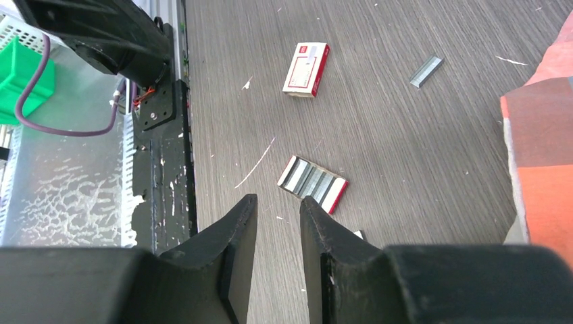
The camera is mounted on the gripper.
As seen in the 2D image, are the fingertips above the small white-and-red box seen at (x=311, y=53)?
No.
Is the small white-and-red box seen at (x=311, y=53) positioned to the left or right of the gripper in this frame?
Right, judging by the image.
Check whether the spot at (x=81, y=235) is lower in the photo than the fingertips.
Yes.
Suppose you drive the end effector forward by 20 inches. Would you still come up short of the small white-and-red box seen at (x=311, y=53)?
no
